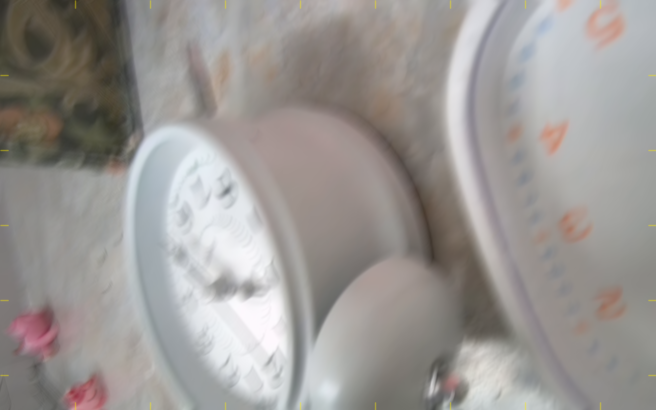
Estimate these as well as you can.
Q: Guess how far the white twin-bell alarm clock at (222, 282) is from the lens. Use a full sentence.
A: The range from the camera to the white twin-bell alarm clock at (222, 282) is 5.3 inches.
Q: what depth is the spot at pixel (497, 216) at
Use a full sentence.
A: The depth at the spot at pixel (497, 216) is 2.7 inches.
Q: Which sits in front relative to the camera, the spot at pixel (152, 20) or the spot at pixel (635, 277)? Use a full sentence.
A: Of the two, the spot at pixel (152, 20) and the spot at pixel (635, 277), the one nearest the camera is the spot at pixel (635, 277).
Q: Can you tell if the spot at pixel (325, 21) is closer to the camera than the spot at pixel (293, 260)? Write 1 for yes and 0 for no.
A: 0
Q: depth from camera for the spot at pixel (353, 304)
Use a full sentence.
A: The spot at pixel (353, 304) is at a depth of 3.4 inches.
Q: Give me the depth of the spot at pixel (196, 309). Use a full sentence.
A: The camera is separated from the spot at pixel (196, 309) by 5.9 inches.
